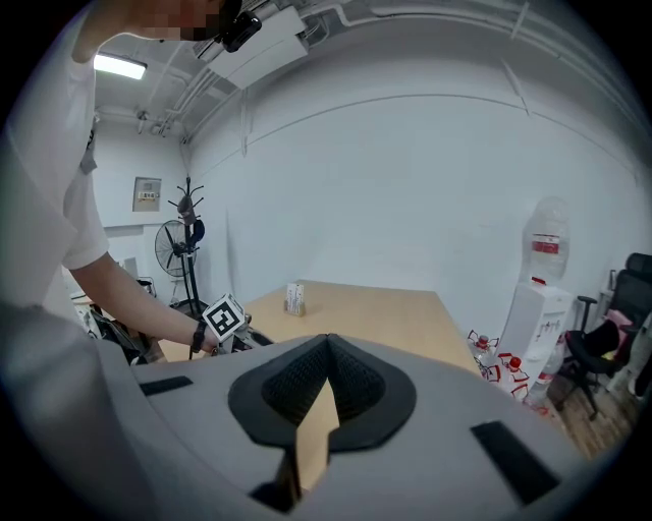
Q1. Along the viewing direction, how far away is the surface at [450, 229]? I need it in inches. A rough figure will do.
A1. 31

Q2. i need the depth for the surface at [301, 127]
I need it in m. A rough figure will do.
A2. 1.08

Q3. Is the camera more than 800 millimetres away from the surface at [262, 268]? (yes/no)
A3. Yes.

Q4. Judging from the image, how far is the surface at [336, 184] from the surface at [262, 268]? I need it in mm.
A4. 1018

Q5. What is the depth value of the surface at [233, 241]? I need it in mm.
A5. 1581

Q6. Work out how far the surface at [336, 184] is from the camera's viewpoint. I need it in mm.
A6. 1029

